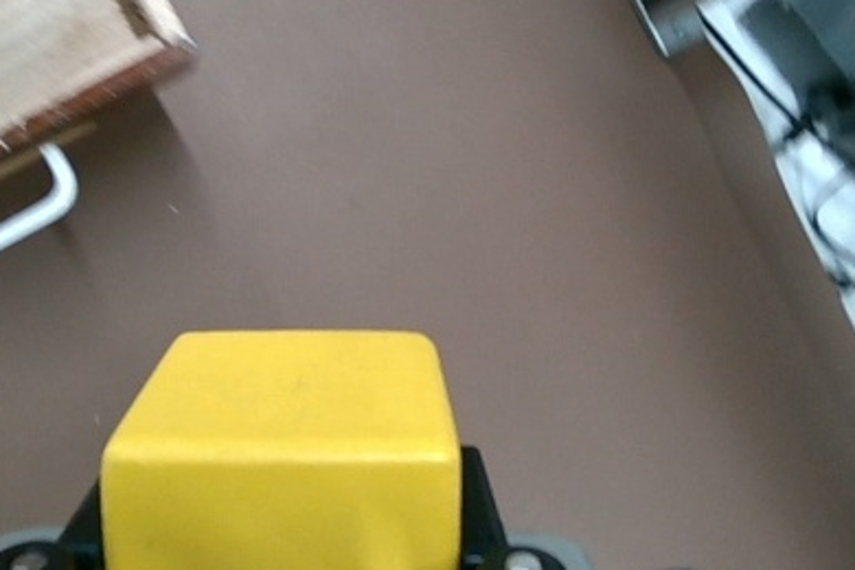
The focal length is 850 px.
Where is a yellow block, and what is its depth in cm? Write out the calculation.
Position in the image: (283, 465)
Endpoints: (104, 518), (459, 518)
Apparent span = 459 − 104 = 355 px
Real span ≈ 5.3 cm
Depth = focal length × real span ÷ apparent span = 850 × 5.3 ÷ 355 = 12.7 cm
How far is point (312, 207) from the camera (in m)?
0.581
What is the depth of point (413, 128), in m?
0.596
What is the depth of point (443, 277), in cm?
59.4
